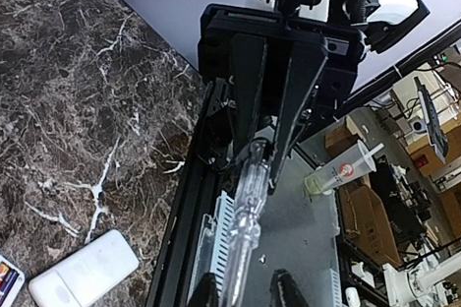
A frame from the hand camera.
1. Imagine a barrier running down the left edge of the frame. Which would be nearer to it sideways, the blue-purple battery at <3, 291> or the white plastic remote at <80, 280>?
the blue-purple battery
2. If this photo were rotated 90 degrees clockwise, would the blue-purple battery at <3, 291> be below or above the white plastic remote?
above
